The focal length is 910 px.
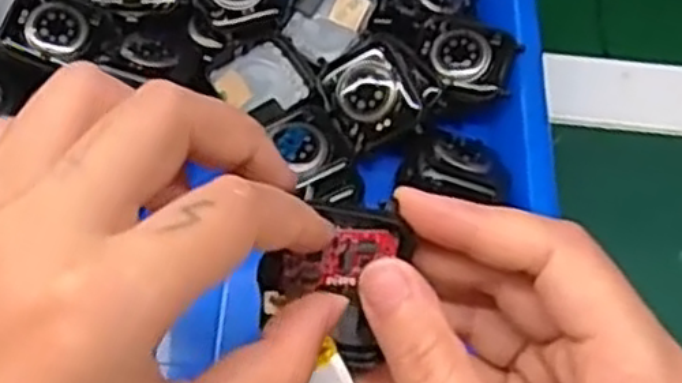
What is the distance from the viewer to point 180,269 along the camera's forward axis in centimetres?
17.9

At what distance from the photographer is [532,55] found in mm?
381

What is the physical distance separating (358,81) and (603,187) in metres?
0.113

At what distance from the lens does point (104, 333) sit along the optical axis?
0.166 metres

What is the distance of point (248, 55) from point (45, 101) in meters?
0.187

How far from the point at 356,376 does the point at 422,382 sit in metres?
0.031

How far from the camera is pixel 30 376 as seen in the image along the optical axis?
16.7 centimetres

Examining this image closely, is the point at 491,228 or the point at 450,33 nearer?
the point at 491,228

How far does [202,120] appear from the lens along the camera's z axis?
0.661 ft

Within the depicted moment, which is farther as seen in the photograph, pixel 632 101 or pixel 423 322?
pixel 632 101

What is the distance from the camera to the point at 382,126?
359 millimetres

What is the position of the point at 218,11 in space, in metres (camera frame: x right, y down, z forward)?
(-0.052, -0.076, 0.376)

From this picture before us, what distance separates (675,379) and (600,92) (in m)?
0.223

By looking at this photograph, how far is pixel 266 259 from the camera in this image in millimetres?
240

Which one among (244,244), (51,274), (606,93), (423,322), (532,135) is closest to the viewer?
(51,274)

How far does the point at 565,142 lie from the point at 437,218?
0.182 metres

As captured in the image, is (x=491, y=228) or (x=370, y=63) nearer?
(x=491, y=228)

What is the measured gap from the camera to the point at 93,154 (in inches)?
7.27

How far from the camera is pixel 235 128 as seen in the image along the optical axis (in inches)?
8.32

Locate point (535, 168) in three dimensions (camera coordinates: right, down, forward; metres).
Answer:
(0.074, -0.009, 0.355)

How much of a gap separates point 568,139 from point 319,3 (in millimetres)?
123

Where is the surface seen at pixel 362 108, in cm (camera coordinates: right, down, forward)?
(0.8, -3.3, 36.2)

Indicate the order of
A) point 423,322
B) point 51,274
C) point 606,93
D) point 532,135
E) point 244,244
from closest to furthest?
1. point 51,274
2. point 244,244
3. point 423,322
4. point 532,135
5. point 606,93
